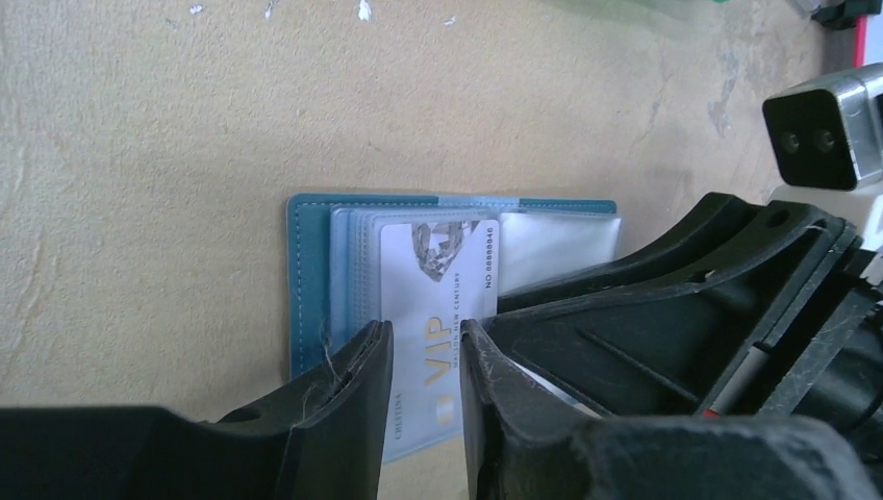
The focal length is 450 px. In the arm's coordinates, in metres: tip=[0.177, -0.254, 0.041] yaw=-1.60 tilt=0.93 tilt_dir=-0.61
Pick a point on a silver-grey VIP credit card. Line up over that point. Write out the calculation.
Silver-grey VIP credit card: at (437, 276)
Where the gripper would land: (400, 320)
Gap right in the picture ~ 0.015 m
Gap up in the picture ~ 0.014 m
Picture right, in the arm's axes = (cos(yaw), sin(yaw)) = (cos(-1.60), sin(-1.60)) = (-0.029, -1.000)
Picture up, in the arm's axes = (-sin(yaw), cos(yaw)) = (1.000, -0.029)
Move = gap right * picture right + gap up * picture up = 0.015 * (-0.029, -1.000) + 0.014 * (1.000, -0.029) = (0.014, -0.015) m
Target = tip + move = (0.177, -0.254) + (0.014, -0.015) = (0.191, -0.269) m
Distance to move = sqrt(0.014**2 + (-0.015)**2) = 0.021 m
Lined up before the move (within 0.02 m)? 0.021 >= 0.02, so no
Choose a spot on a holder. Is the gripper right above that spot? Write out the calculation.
Holder: at (309, 281)
Where the gripper would land: (400, 320)
Gap right in the picture ~ -0.028 m
Gap up in the picture ~ 0.014 m
Picture right, in the arm's axes = (cos(yaw), sin(yaw)) = (cos(-1.60), sin(-1.60)) = (-0.029, -1.000)
Picture up, in the arm's axes = (-sin(yaw), cos(yaw)) = (1.000, -0.029)
Move = gap right * picture right + gap up * picture up = -0.028 * (-0.029, -1.000) + 0.014 * (1.000, -0.029) = (0.015, 0.028) m
Target = tip + move = (0.177, -0.254) + (0.015, 0.028) = (0.192, -0.226) m
Distance to move = sqrt(0.015**2 + 0.028**2) = 0.032 m
Lined up (within 0.02 m)? 0.032 >= 0.02, so no
